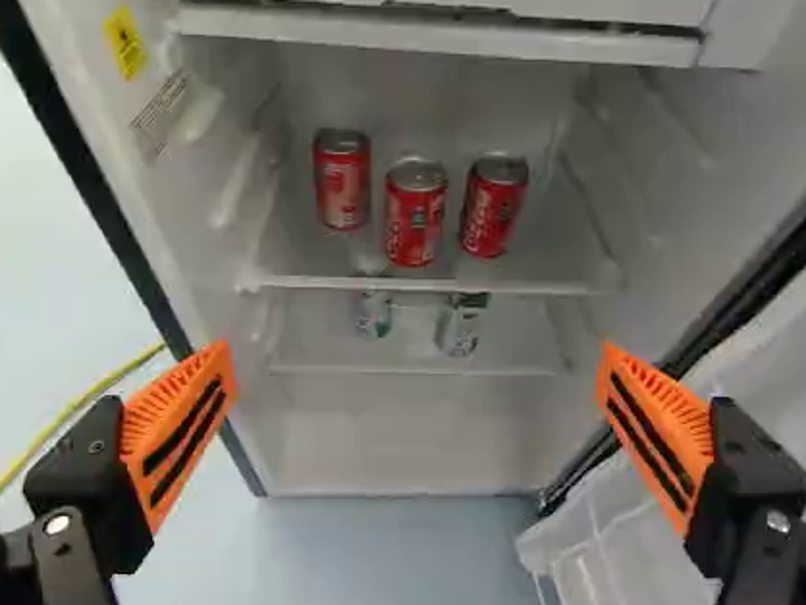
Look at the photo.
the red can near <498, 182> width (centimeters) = 5.3
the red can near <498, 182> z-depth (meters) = 0.429
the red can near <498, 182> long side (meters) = 0.110
